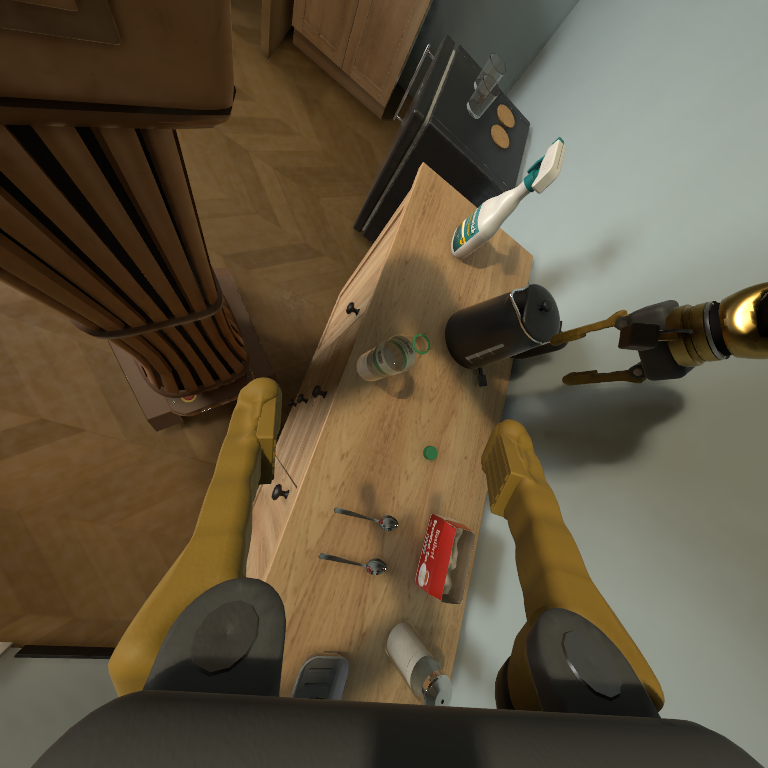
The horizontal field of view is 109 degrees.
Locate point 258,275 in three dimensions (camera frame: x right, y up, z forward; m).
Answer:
(-0.608, 0.526, 1.315)

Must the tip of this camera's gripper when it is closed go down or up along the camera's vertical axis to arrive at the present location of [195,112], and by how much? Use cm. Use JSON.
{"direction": "up", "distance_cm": 23.2}

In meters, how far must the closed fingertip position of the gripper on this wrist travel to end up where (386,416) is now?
0.45

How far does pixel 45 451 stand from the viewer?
939 mm

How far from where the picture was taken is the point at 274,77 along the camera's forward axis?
4.835ft

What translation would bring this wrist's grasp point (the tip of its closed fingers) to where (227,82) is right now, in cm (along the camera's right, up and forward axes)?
(-12.0, 24.7, 7.1)

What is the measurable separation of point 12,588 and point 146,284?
3.989ft

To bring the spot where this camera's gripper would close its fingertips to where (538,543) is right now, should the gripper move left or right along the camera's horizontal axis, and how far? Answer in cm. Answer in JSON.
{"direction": "right", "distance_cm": 4.2}

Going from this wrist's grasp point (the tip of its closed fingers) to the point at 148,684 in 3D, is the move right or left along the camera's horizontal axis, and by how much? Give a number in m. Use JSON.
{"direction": "left", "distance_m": 0.034}

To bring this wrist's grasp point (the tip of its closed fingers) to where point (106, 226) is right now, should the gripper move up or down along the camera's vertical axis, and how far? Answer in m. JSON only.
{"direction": "up", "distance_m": 0.207}

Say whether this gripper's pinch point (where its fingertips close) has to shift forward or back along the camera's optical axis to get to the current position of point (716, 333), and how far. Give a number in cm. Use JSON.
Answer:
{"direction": "forward", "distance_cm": 13.5}

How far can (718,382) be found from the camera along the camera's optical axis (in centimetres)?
41.3

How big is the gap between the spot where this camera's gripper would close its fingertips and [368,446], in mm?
436

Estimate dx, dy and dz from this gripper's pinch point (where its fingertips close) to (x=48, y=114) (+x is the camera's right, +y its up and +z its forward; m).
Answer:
(-0.224, 0.198, 0.045)

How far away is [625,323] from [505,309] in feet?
0.70

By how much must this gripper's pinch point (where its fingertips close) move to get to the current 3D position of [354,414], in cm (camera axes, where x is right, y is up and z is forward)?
(-6.2, -4.2, 41.7)

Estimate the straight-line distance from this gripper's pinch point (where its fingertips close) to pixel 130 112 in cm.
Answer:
28.7

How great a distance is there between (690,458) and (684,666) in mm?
265

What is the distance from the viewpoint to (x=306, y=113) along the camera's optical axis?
5.025 ft

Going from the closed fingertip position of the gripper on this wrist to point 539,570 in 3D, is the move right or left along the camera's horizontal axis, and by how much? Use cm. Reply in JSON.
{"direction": "right", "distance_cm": 4.0}
